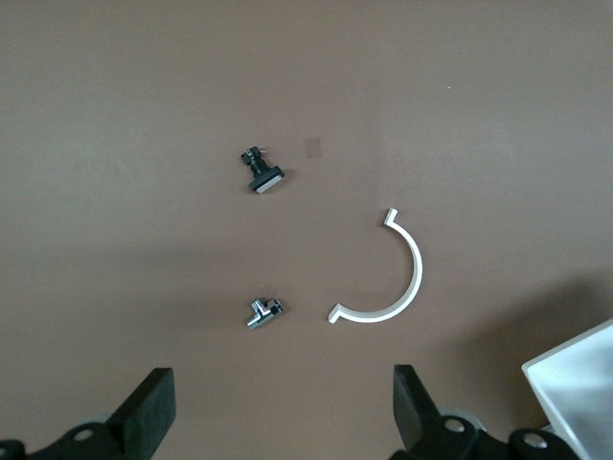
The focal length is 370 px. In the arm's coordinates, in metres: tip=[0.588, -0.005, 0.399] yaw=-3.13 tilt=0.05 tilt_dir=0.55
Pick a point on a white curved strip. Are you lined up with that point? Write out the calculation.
White curved strip: at (339, 311)
Spot straight below the gripper: (314, 244)
Gap right in the image ~ 0.037 m
Gap up in the image ~ -0.099 m
Image right, in the arm's axes = (cos(yaw), sin(yaw)) = (cos(-3.13), sin(-3.13)) = (-1.000, -0.012)
Image up, in the arm's axes = (-sin(yaw), cos(yaw)) = (0.012, -1.000)
Move = gap right * image right + gap up * image up = 0.037 * (-1.000, -0.012) + (-0.099) * (0.012, -1.000) = (-0.038, 0.099) m
New position = tip + move = (0.588, -0.005) + (-0.038, 0.099) = (0.550, 0.094) m
Distance to move = sqrt((-0.038)**2 + 0.099**2) = 0.106 m
Lined up (within 0.02 m)? 0.106 >= 0.02, so no
